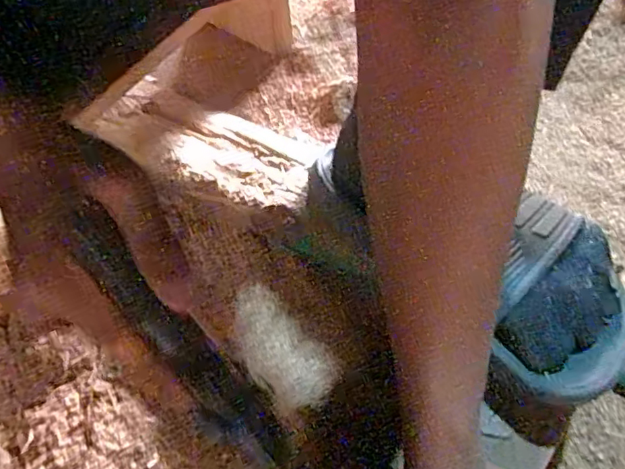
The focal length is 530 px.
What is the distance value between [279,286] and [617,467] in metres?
0.27

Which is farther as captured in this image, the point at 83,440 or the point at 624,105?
the point at 624,105

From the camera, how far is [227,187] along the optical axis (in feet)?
1.49

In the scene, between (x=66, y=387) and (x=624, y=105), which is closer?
(x=66, y=387)

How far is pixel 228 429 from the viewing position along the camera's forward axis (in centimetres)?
42.0

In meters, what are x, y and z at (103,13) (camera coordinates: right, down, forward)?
(-0.151, -0.163, 0.403)

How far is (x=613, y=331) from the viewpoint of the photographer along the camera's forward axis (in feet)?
0.91

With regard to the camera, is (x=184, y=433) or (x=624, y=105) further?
(x=624, y=105)

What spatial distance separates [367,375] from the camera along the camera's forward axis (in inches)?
15.79

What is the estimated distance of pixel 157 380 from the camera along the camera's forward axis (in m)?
0.43

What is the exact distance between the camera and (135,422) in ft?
1.39

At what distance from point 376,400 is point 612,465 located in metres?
0.17

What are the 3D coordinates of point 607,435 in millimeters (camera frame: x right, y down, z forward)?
(203, 138, 353)

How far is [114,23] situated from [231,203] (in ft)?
0.52

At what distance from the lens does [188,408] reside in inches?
16.81

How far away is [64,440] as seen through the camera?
0.41 m

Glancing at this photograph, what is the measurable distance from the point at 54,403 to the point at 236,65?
352 mm

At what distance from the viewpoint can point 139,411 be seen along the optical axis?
42.8cm

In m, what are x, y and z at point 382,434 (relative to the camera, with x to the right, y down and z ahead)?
(0.051, 0.143, 0.385)

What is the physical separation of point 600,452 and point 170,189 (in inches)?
14.74

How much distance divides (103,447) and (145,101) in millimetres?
292
